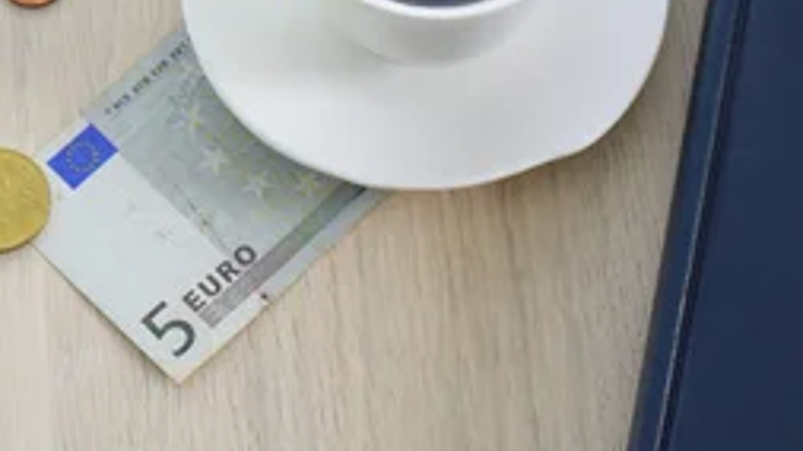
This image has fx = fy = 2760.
What's the distance to the white saucer from the camera position?
Approximately 23.8 in
